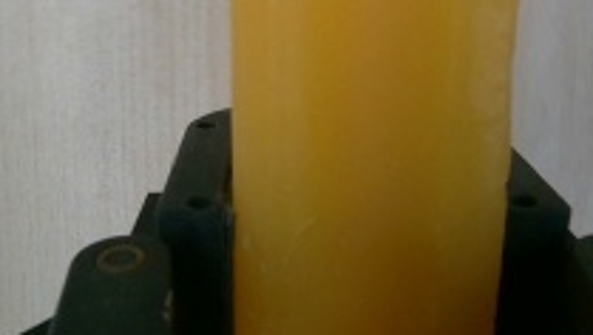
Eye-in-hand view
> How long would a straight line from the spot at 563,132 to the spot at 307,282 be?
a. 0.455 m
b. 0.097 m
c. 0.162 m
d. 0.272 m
b.
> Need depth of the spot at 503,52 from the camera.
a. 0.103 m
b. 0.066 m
b.
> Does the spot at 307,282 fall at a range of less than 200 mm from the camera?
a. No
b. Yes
b.
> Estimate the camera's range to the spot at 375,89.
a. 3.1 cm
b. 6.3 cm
b.
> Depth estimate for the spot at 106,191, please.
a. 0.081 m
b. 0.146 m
b.
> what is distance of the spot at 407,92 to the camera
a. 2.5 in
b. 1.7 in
a.
